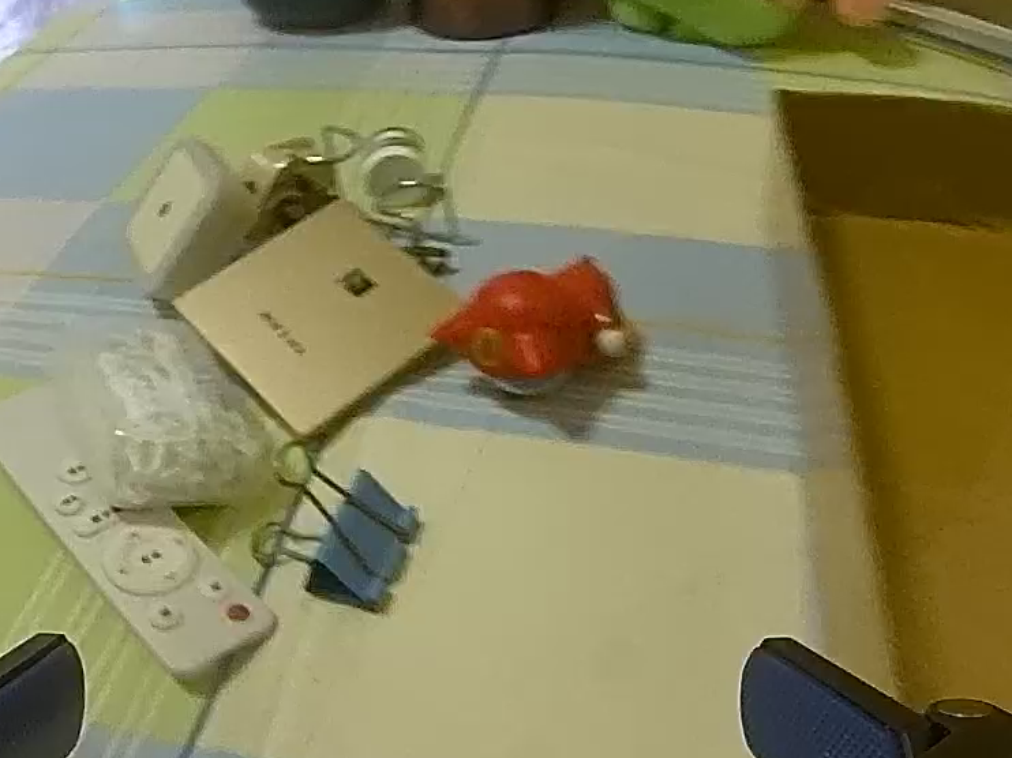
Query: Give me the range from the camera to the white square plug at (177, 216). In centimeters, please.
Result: 43.2 cm
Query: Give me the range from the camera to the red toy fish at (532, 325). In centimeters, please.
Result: 35.4 cm
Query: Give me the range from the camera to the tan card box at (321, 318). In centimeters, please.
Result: 39.8 cm
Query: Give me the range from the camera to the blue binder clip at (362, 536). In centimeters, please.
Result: 32.3 cm
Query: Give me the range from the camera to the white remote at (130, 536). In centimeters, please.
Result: 32.4 cm
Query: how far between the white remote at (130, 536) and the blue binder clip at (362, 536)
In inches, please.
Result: 3.0 in
